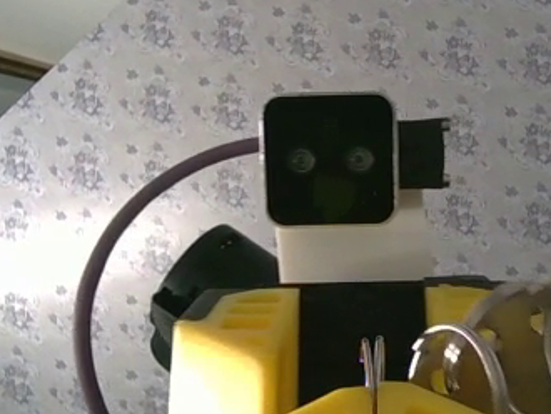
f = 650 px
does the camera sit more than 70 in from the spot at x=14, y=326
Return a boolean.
false
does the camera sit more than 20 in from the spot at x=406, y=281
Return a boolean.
false
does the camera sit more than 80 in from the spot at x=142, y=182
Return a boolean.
false
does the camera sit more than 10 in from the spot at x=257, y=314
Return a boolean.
false
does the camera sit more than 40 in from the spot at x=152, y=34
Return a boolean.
false
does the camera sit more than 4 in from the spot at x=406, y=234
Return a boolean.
true
